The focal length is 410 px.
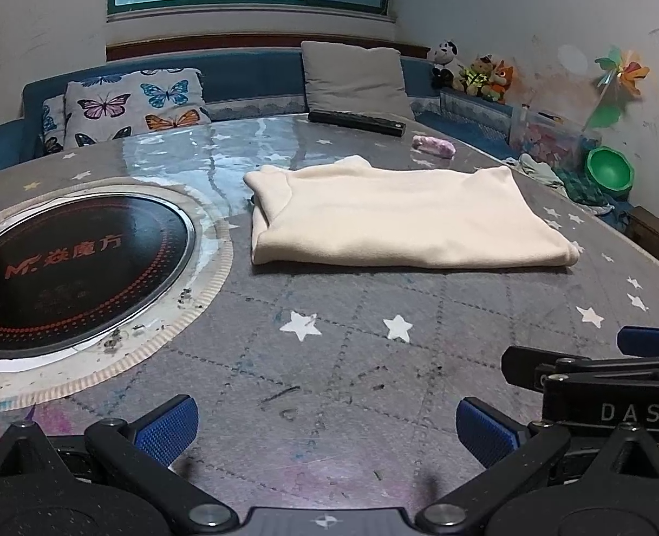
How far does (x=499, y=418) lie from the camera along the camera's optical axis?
10.9 centimetres

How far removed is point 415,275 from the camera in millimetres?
294

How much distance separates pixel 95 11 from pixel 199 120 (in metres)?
0.921

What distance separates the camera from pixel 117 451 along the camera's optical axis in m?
0.076

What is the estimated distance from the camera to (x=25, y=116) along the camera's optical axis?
1324 millimetres

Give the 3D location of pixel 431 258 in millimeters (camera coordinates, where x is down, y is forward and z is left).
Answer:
(-7, 295, -76)

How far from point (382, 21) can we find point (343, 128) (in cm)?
264.1

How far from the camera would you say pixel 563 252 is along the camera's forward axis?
1.027 feet

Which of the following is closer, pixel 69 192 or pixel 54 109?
pixel 69 192

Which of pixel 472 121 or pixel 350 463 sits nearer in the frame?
pixel 350 463

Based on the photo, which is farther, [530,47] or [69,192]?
[530,47]

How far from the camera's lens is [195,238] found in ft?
1.051

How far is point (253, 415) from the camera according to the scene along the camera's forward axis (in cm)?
18.4

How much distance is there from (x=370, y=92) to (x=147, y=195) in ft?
6.043

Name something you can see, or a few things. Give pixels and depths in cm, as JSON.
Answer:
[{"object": "grey star-patterned table", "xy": [325, 343], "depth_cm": 22.9}, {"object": "cream garment", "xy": [406, 215], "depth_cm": 32.2}, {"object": "round black induction hob", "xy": [65, 272], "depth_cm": 27.0}]

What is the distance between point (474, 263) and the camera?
303 mm

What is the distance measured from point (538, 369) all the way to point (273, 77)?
78.23 inches

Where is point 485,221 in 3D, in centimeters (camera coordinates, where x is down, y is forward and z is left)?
(-4.2, 33.7, -13.8)
